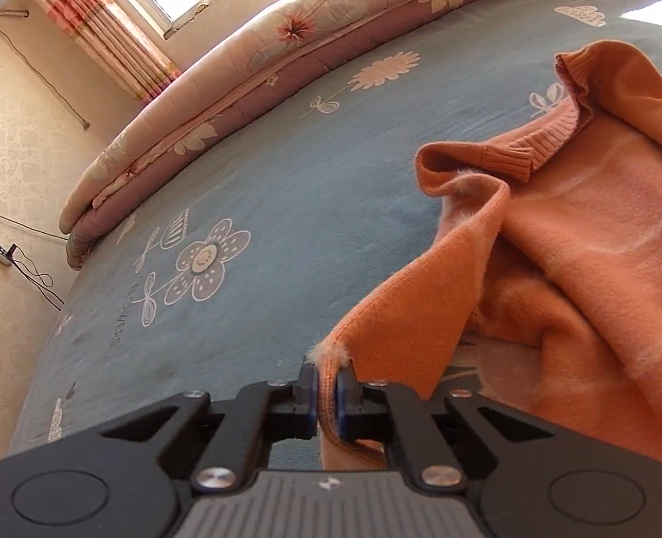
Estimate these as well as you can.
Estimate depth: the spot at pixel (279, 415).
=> 9.7 cm
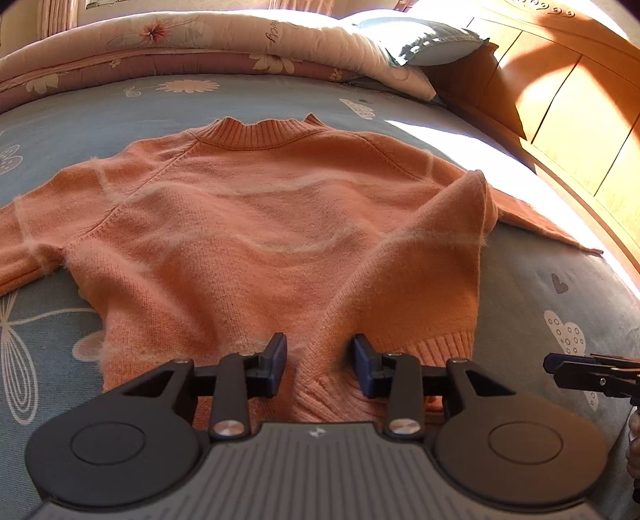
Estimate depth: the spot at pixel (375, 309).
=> 15.5 cm
